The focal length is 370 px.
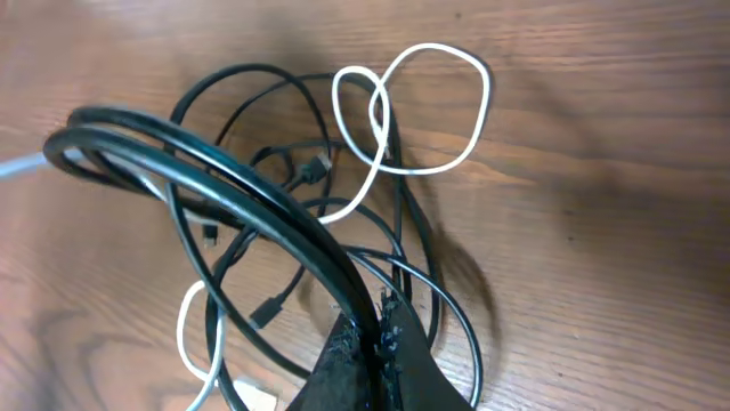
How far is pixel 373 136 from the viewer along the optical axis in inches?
11.14

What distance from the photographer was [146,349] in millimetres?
326

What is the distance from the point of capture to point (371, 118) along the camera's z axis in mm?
285

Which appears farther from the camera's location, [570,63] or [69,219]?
[69,219]

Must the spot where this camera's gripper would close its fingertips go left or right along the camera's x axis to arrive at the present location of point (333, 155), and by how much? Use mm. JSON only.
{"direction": "left", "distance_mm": 22}

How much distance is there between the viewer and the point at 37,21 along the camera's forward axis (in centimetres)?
63.0

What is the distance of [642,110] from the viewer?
0.211m

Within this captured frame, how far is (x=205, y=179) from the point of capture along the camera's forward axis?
7.3 cm

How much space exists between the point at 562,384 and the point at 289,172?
235 mm

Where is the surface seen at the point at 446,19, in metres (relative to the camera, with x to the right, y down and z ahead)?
(0.066, -0.141, 0.284)

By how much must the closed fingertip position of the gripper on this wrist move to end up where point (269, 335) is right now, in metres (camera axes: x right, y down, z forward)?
(-0.068, 0.064, 0.182)

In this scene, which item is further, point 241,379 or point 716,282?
point 241,379

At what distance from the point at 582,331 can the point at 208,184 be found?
0.206 metres

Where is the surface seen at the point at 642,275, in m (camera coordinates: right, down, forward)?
(0.147, 0.038, 0.191)

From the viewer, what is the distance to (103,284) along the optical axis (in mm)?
374

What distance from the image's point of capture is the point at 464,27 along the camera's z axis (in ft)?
0.902

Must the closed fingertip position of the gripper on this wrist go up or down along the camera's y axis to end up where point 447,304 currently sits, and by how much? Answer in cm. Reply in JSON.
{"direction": "down", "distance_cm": 2.7}

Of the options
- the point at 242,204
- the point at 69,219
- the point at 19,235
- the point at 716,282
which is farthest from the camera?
the point at 19,235

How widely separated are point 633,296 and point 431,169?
13.4 centimetres

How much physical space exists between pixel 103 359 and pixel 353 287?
38.0cm

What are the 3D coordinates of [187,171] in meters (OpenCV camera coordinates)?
(-0.034, -0.006, 0.072)

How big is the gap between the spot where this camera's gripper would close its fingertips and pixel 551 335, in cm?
15.4

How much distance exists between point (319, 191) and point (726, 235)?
9.47 inches

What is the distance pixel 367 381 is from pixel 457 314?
157 mm

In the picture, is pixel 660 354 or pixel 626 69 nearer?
pixel 660 354

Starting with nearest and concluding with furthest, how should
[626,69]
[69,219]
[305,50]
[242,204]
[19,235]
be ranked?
1. [242,204]
2. [626,69]
3. [305,50]
4. [69,219]
5. [19,235]

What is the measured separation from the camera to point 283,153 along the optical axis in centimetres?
31.5
